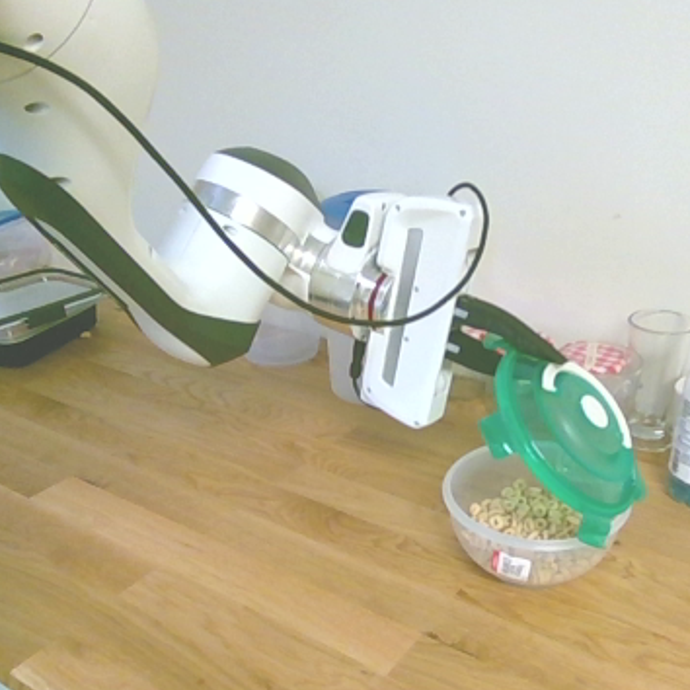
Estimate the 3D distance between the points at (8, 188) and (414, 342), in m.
0.32
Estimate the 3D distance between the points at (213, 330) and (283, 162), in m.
0.15
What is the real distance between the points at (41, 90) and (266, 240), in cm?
22.2
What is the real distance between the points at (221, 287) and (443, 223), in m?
0.18
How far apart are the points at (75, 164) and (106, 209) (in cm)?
3.6
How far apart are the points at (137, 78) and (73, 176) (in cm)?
6.5
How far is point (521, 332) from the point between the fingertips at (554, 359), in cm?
3.5
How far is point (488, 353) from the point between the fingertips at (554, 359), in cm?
5.5
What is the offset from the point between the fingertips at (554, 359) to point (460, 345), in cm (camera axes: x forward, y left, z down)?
2.6, 7.4, -1.4
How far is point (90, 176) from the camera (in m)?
0.43
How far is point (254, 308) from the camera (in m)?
0.61
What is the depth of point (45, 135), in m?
0.41
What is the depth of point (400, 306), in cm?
65.1
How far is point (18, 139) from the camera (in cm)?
41.2
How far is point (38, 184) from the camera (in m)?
0.43
